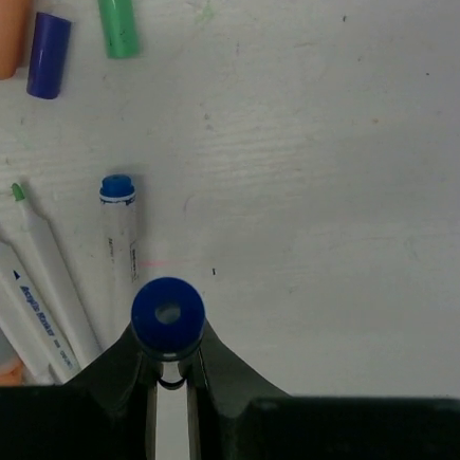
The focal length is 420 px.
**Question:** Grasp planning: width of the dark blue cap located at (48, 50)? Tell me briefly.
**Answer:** That'd be about 0.012 metres.

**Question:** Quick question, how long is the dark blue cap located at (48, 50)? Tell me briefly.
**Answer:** About 0.030 metres, I think.

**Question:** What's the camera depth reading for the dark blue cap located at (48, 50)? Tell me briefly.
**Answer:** It's about 0.154 metres away.

